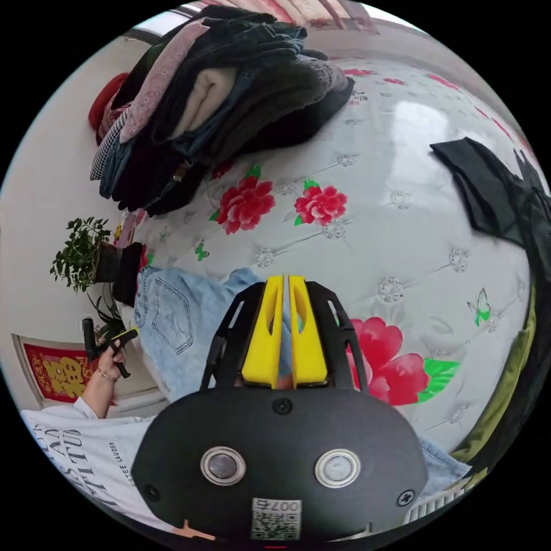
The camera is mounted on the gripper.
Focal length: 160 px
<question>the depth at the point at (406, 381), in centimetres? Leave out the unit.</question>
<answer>14.3</answer>
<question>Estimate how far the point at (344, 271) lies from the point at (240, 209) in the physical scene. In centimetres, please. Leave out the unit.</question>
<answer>22.8</answer>
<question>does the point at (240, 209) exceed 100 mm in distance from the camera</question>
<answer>yep</answer>
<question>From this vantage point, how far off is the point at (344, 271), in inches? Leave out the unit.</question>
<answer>7.9</answer>
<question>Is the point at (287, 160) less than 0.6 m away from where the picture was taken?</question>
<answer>yep</answer>
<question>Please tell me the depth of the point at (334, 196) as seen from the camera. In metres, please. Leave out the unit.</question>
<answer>0.218</answer>
